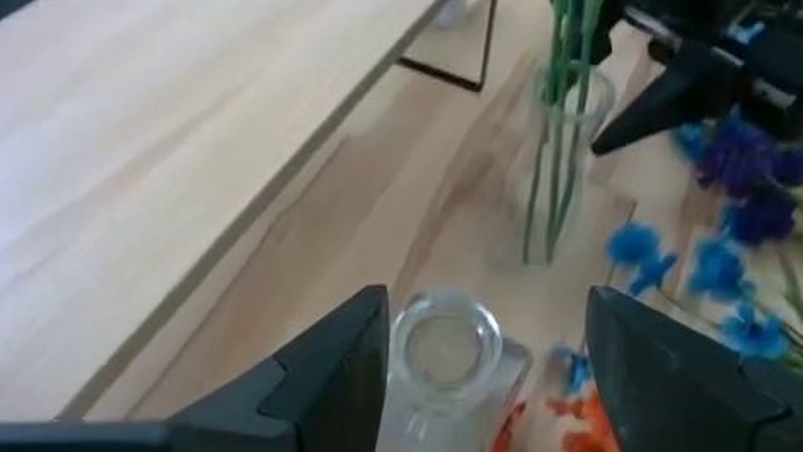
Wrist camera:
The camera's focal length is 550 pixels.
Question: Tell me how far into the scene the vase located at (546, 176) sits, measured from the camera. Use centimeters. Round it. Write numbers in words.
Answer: thirty-four centimetres

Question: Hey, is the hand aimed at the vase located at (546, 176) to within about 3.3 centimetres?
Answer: no

